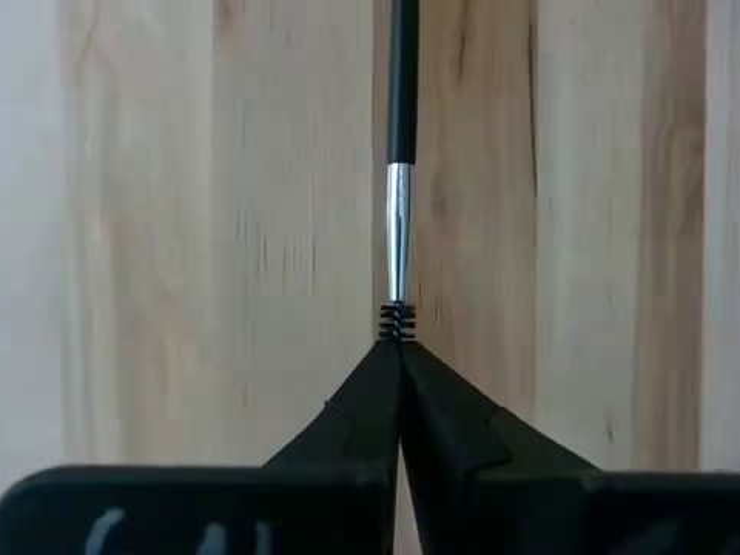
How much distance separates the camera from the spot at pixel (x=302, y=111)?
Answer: 134 millimeters, roughly.
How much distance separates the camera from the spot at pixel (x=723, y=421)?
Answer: 133 millimeters, roughly.
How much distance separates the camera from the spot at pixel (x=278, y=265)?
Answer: 135 millimeters, roughly.
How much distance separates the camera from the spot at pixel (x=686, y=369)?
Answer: 133 millimeters, roughly.
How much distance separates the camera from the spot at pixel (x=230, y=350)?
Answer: 136 millimeters, roughly.
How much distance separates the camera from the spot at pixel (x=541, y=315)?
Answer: 134 millimeters, roughly.
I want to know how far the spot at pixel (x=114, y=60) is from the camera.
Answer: Estimated at 135 millimeters.
